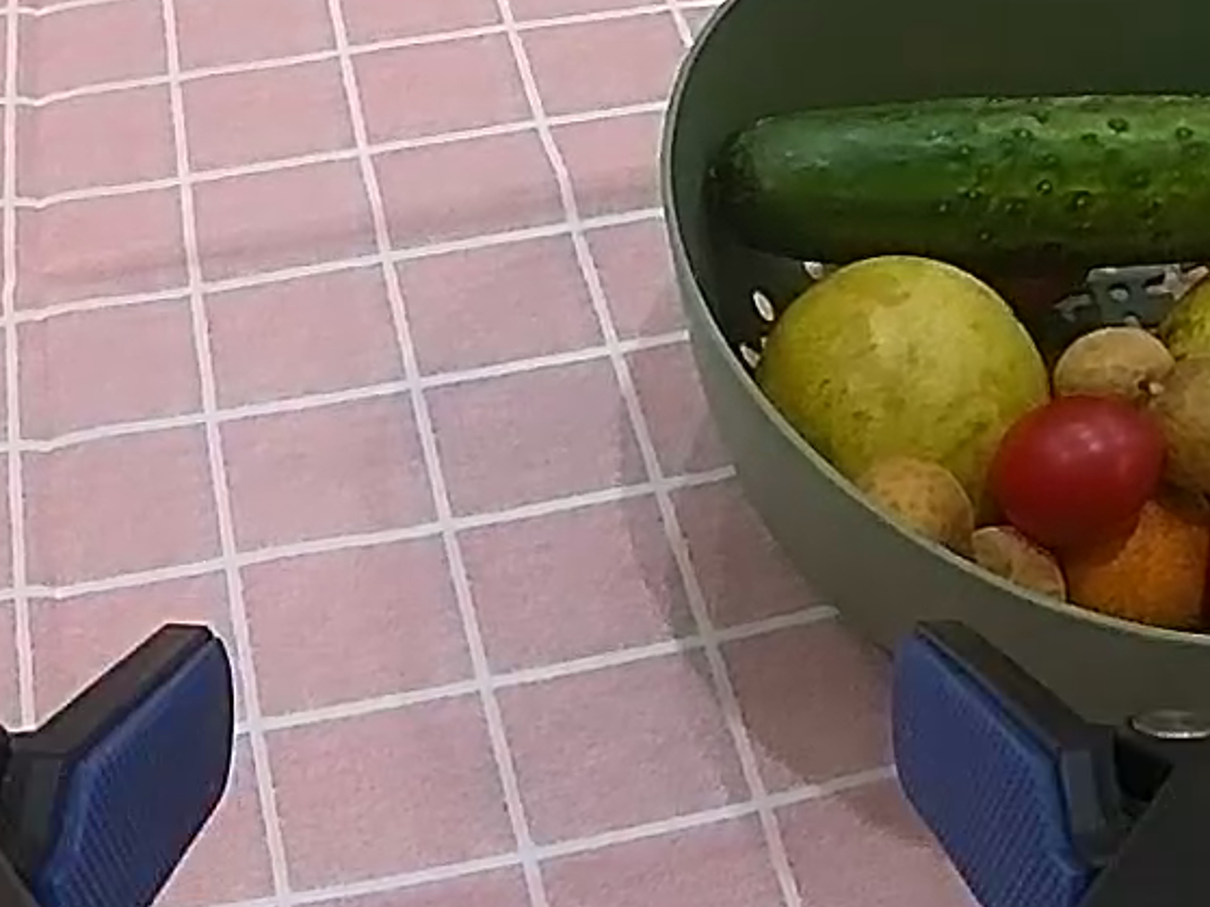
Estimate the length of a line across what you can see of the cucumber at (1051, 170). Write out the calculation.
Physical size ~ 3.4 cm
Opposite edges: (1051, 98), (1051, 263)
Size in pixels = 263 - 98 = 165 px
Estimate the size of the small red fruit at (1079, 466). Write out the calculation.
Physical size ~ 3.0 cm
Opposite edges: (1035, 538), (1120, 402)
Size in pixels = sqrt((1120 - 1035)**2 + (538 - 402)**2) = 160 px
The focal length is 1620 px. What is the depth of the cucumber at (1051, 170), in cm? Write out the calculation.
Distance from the camera = focal length * physical size / size in pixels = 1620 * 3.4 / 165 = 33.4 cm
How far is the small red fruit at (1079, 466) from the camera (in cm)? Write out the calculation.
Distance from the camera = focal length * physical size / size in pixels = 1620 * 3.0 / 160 = 30.4 cm
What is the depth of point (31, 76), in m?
0.433
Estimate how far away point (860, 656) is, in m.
0.326
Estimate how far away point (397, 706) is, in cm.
31.6
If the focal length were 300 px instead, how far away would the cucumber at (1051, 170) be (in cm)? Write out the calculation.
Distance from the camera = focal length * physical size / size in pixels = 300 * 3.4 / 165 = 6.2 cm
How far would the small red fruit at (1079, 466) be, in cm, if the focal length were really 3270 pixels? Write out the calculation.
Distance from the camera = focal length * physical size / size in pixels = 3270 * 3.0 / 160 = 61.3 cm
